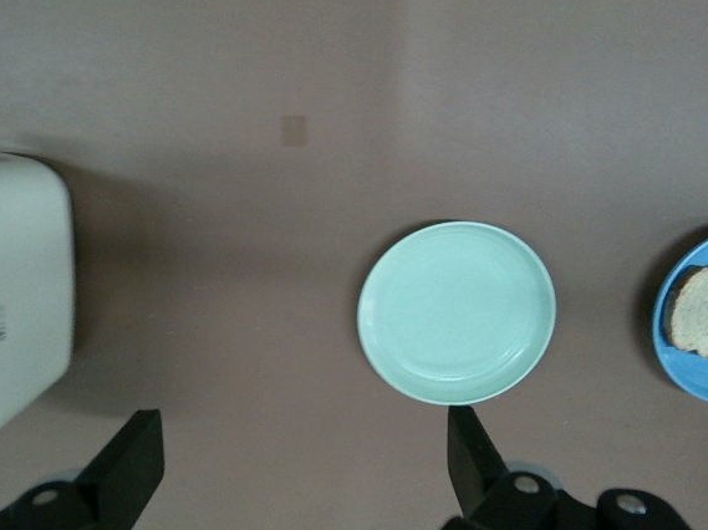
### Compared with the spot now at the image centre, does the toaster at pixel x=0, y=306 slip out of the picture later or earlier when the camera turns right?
earlier

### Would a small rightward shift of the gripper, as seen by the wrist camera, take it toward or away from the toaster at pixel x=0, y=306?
away from

